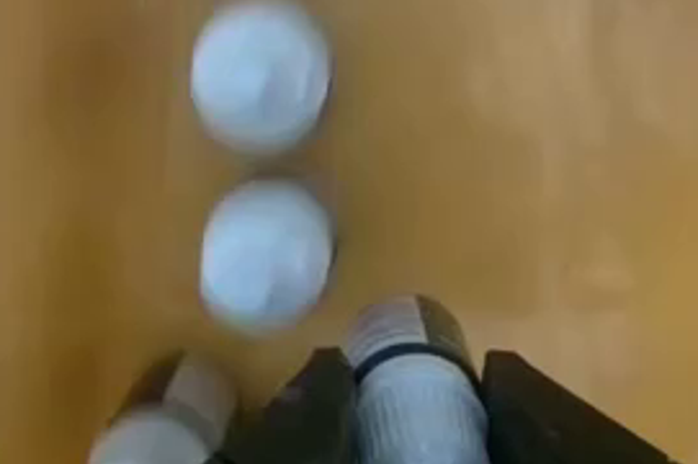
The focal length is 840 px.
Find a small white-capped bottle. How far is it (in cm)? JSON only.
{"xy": [261, 70], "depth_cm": 9.9}
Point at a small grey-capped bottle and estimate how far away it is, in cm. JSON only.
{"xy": [421, 413], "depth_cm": 9.1}
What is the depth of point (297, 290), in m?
0.110
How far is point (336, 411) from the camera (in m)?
0.089
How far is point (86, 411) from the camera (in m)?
0.133
